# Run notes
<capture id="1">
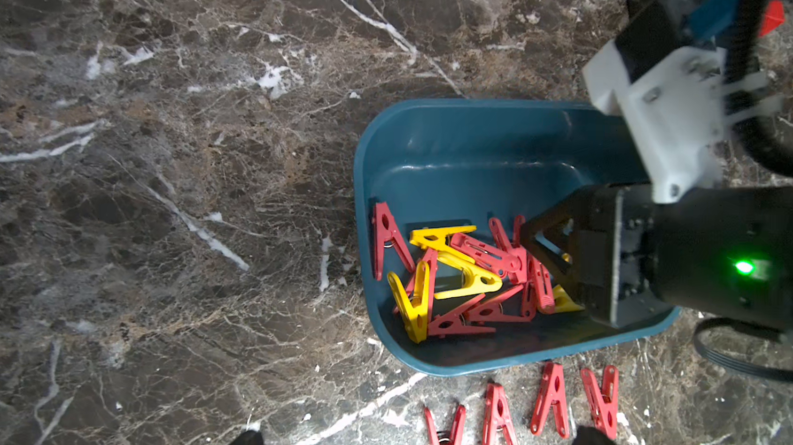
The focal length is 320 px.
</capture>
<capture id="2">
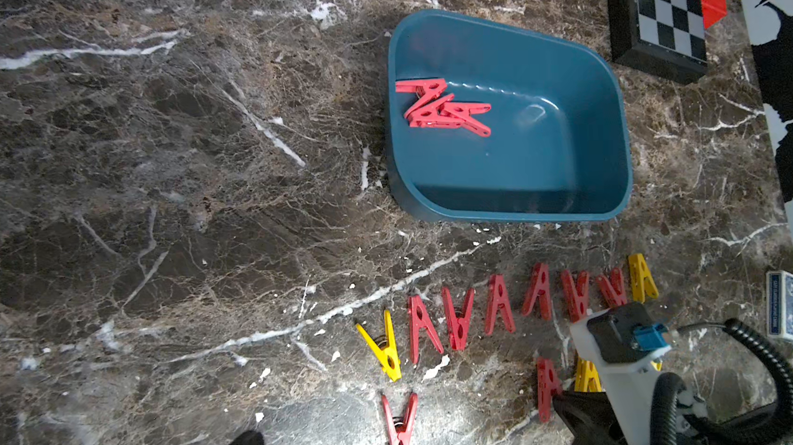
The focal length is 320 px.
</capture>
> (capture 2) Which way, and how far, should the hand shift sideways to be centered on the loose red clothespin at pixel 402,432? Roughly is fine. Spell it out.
One centimetre to the left
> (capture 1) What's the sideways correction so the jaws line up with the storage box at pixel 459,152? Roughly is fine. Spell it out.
Four centimetres to the right
